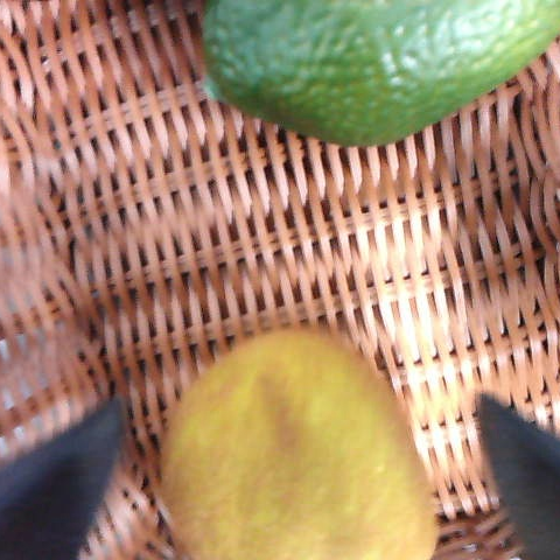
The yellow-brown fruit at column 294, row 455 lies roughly 1.8 cm from the fingertips.
